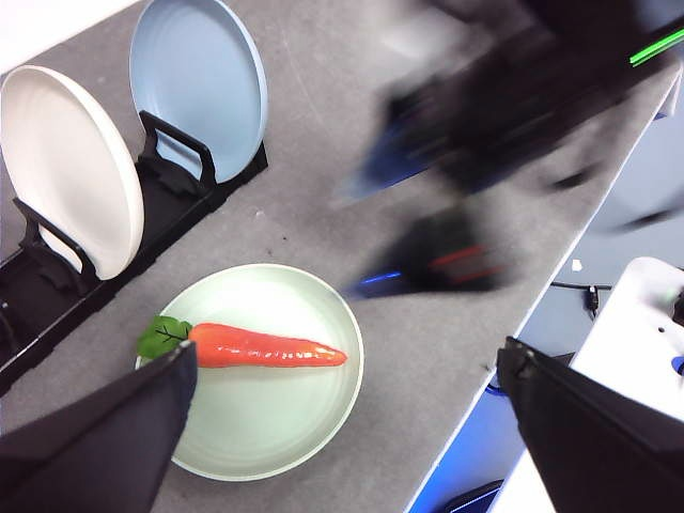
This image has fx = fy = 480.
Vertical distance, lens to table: 43.1 cm
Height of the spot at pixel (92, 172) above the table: 10.3 cm
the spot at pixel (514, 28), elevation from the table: 29.7 cm
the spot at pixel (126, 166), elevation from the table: 14.5 cm
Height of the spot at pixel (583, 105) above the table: 27.7 cm
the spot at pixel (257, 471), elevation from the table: 1.8 cm
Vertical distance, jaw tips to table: 30.6 cm
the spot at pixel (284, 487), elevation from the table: 0.0 cm
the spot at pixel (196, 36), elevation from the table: 13.4 cm
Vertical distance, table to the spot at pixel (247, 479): 2.2 cm
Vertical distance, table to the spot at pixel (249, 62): 13.3 cm
